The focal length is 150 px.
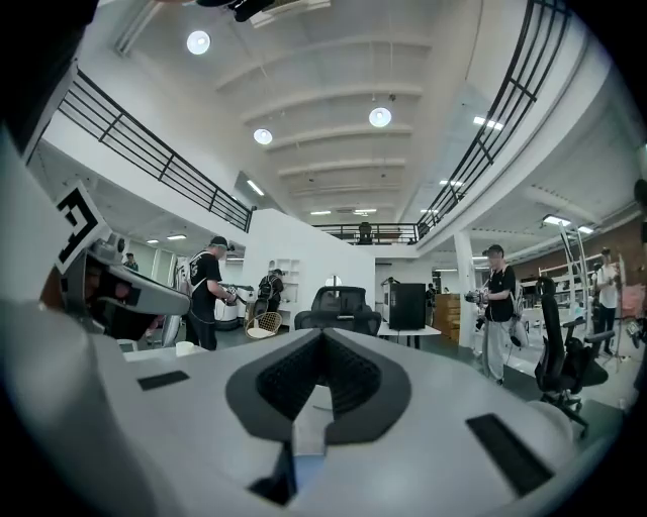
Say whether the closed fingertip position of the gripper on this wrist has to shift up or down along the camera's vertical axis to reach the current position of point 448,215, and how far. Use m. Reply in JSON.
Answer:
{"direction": "up", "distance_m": 0.888}

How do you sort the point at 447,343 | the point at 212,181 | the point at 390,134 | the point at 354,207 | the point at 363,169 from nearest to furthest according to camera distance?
the point at 447,343 < the point at 212,181 < the point at 390,134 < the point at 363,169 < the point at 354,207

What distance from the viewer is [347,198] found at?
685.8 cm

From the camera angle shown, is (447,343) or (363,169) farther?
(363,169)

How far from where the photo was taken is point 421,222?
15.802ft

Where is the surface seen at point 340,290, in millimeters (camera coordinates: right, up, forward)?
(93, -197, 811)

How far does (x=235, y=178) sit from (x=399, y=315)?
5.386m

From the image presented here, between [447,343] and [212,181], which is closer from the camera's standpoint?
[447,343]

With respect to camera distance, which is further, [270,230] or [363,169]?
[363,169]

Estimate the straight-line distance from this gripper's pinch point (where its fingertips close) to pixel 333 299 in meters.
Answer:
0.734

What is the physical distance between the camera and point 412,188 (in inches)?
194.51

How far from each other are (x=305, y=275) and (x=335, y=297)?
3.118m

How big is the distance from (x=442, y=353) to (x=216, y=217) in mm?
5857

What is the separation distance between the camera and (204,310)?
1162mm

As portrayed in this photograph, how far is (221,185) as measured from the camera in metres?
3.678

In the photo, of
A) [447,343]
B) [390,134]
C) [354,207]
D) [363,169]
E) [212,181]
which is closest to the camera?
[447,343]

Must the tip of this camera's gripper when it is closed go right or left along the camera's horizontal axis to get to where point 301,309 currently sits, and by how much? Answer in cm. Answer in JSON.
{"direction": "left", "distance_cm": 52.7}

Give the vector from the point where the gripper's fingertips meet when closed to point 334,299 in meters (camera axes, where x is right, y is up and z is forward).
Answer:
(0.067, -0.194, 0.703)

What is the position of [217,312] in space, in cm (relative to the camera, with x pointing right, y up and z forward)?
(-248.2, -137.8, 304.2)

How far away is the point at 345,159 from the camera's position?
508.3 centimetres

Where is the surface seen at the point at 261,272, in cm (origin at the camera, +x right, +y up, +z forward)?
(-172.2, -49.9, 404.8)

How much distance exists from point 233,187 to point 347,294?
4.959 metres

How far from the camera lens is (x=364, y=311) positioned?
0.841 metres

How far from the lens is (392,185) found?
578.9cm

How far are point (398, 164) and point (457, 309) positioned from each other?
507.2cm

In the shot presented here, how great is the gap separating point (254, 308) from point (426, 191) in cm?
682.1

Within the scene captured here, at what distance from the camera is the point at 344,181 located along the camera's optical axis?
234.55 inches
